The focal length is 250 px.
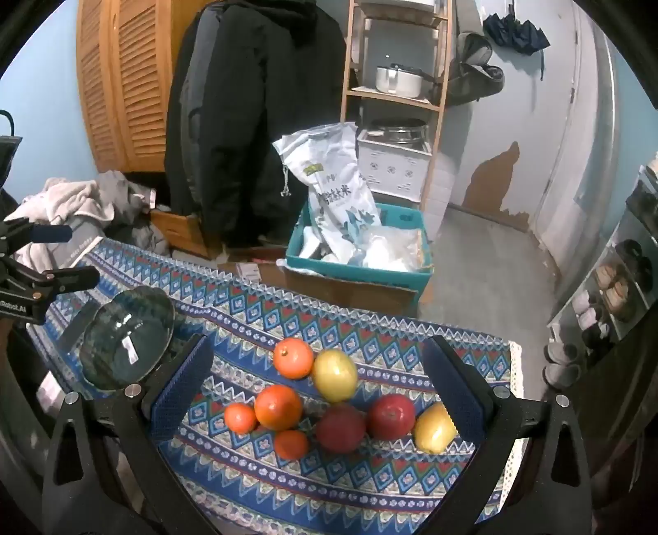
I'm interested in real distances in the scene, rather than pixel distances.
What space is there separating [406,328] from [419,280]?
184mm

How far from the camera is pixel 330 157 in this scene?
1.983 ft

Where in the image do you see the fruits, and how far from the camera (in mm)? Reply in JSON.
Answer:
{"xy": [340, 429], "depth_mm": 266}

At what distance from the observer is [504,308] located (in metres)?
0.919

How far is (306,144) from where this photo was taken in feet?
1.792

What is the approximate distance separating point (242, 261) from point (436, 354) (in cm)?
89.5

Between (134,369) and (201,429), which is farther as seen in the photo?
(134,369)

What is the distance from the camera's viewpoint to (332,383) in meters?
0.322

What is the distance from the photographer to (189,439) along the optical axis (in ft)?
0.887

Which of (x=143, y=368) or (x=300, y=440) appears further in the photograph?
(x=143, y=368)

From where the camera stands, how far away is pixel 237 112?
0.517 m

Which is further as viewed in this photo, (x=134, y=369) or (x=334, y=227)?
(x=334, y=227)

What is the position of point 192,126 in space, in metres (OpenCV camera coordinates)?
(-0.341, -0.377, 0.551)

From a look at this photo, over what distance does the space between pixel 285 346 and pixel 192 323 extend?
19.6cm

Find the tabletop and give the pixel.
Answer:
(370, 486)

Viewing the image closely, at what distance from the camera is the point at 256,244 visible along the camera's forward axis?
100.5 cm

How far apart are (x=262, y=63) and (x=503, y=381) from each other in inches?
34.34

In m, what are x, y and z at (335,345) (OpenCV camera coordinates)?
(0.028, 0.133, 0.413)

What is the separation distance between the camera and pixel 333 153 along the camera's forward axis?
606 millimetres
